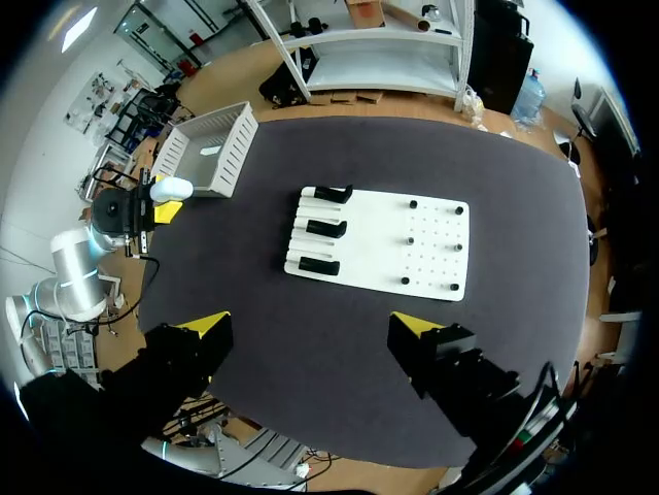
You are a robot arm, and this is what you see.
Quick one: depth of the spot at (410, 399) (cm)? 26 cm
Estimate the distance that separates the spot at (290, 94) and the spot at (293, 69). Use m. 0.26 m
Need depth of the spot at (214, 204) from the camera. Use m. 0.47 m
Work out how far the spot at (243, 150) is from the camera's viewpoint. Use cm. 47 cm
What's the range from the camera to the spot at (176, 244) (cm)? 49 cm
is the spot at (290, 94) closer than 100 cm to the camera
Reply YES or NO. NO
